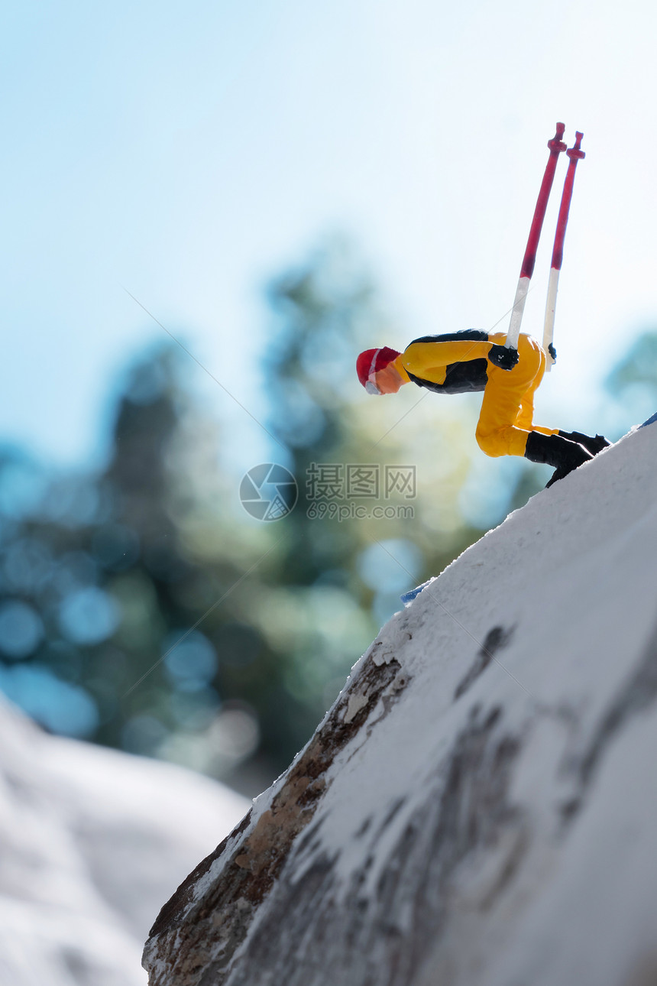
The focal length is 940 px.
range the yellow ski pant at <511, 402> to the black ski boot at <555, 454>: 0.006 m
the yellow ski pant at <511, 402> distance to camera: 0.065 m
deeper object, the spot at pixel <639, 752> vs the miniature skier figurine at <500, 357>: the miniature skier figurine at <500, 357>
